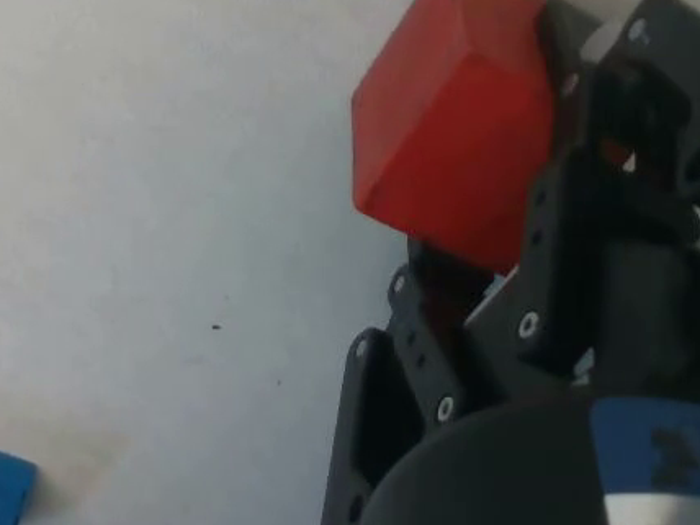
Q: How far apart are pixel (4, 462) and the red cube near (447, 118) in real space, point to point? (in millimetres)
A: That's roughly 235 millimetres.
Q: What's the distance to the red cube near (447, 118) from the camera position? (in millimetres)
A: Looks like 212 millimetres.
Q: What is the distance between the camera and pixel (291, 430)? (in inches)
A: 14.2 inches, roughly.
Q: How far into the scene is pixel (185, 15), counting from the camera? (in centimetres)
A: Depth: 25.3 centimetres.
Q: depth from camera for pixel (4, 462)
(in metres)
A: Looks like 0.366 metres.
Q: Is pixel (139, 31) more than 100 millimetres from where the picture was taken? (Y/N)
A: Y
